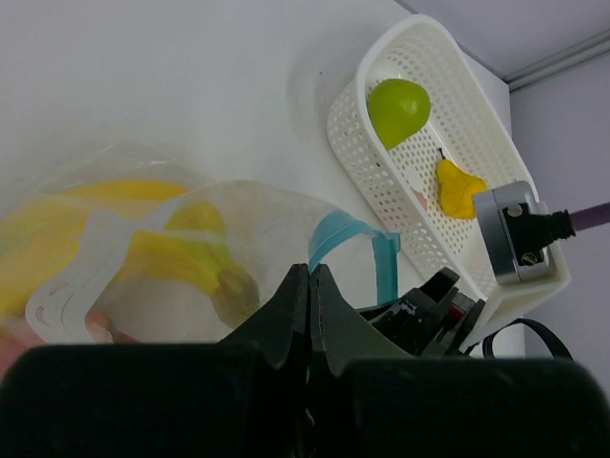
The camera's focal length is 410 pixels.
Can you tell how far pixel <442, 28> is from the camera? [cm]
Approx. 50.5 centimeters

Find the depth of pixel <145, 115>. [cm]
Approx. 35.4 centimeters

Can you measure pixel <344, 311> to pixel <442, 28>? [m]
Approx. 0.515 meters

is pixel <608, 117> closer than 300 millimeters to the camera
No

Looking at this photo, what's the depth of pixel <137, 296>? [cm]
Approx. 31.4 centimeters

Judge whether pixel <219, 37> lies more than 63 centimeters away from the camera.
No

